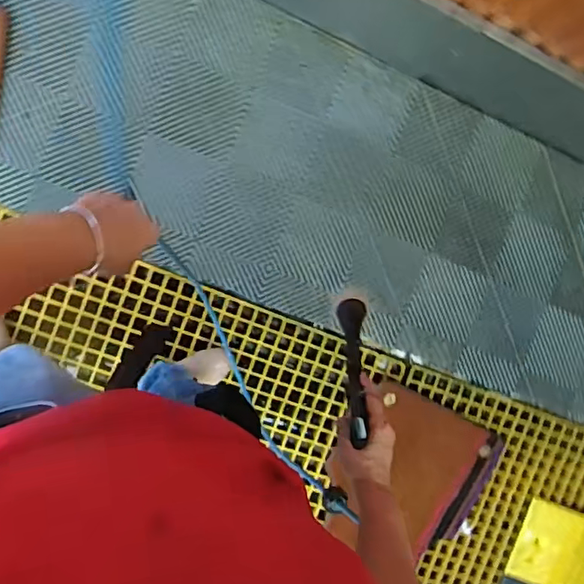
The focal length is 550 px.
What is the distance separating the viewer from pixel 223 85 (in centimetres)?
134.4

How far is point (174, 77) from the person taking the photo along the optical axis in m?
1.31

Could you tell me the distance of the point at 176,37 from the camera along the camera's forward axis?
4.264ft

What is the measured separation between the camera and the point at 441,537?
5.373ft

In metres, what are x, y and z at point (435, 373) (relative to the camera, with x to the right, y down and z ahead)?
(0.409, 0.235, 1.581)

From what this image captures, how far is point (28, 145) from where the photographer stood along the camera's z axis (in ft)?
4.08

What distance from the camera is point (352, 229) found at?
1.48m

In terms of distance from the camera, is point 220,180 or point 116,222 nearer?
point 116,222

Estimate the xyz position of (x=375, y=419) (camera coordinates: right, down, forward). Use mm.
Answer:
(101, 156, 666)

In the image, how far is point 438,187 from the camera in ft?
5.04

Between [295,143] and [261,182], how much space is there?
133mm

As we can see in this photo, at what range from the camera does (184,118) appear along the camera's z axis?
132.6 cm

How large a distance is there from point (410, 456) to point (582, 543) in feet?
2.19

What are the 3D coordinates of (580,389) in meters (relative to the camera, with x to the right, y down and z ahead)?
(0.913, 0.311, 1.769)

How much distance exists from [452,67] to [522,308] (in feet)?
2.32

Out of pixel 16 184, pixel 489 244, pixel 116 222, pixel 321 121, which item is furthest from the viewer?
pixel 489 244

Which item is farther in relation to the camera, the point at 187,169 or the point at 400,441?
the point at 400,441

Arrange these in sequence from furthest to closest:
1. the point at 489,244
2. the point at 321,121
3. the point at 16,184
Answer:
the point at 489,244
the point at 321,121
the point at 16,184

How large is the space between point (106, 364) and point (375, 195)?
1.08 meters

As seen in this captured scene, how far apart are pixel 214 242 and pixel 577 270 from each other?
1106 millimetres

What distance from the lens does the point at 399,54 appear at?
4.860 ft

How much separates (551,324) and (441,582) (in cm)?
84.2
